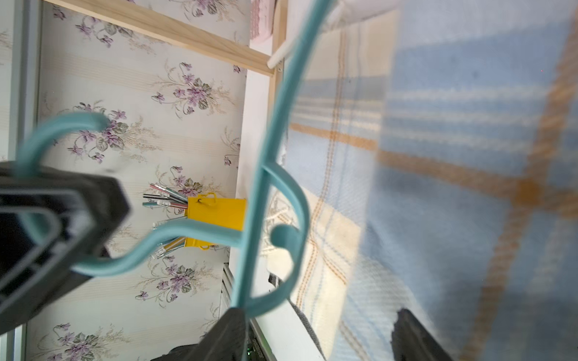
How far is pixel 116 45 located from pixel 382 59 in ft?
2.011

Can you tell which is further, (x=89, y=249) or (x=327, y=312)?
(x=327, y=312)

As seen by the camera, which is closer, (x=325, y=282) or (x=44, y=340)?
(x=325, y=282)

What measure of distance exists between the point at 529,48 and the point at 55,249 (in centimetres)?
18.1

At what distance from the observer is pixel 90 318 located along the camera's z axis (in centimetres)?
59.0

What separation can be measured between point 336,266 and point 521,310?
121 mm

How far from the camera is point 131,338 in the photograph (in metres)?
0.626

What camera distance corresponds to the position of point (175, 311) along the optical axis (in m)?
0.659

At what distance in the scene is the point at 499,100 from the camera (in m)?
0.089

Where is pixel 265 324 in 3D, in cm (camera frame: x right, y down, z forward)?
(-3.5, 21.5, 39.6)

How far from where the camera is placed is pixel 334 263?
7.74 inches

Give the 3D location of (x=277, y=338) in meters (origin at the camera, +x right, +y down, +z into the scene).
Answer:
(-0.015, 0.212, 0.355)

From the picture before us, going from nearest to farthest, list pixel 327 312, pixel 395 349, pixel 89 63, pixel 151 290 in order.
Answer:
pixel 395 349 < pixel 327 312 < pixel 89 63 < pixel 151 290

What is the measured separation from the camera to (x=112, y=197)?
0.099 m

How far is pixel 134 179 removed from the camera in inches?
23.47

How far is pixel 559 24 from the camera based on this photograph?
0.074 meters

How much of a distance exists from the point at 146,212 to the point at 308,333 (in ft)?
1.619

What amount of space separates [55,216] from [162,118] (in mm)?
575

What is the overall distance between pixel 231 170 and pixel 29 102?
0.379m

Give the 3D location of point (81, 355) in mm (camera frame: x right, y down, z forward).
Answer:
(-453, 361, 591)

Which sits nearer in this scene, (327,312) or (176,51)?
(327,312)

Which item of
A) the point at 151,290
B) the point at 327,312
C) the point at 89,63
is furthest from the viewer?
the point at 151,290

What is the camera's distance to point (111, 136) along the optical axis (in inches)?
22.50
